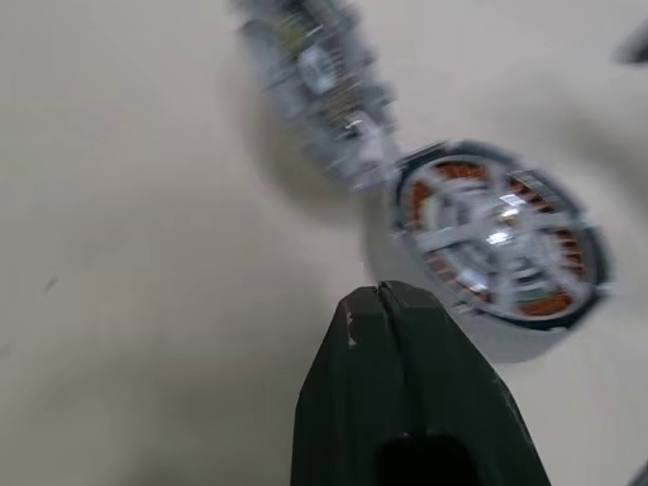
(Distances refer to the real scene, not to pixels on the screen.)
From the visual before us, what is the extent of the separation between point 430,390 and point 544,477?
16mm

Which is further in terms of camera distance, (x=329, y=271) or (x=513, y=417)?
(x=329, y=271)

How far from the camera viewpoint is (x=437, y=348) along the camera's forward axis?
0.234 ft

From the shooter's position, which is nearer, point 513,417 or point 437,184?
point 513,417

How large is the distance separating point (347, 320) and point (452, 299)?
103mm

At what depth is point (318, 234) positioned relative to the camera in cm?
19.4

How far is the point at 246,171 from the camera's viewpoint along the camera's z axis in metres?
0.201

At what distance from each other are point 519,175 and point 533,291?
0.185 feet

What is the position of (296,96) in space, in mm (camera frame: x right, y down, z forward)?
(-9, -47, 162)

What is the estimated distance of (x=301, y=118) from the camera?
0.160m

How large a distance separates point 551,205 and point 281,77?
0.121 meters

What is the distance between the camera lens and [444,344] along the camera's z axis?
0.239 ft

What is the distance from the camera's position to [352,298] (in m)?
0.086

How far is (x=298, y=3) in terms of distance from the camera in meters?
0.176

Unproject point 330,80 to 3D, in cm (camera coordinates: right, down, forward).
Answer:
(0.3, -6.0, 18.4)

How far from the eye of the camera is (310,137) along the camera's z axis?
161 mm

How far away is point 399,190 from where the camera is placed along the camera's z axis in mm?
191

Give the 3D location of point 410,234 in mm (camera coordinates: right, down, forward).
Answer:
(31, -3, 180)

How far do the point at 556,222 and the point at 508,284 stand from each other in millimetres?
41
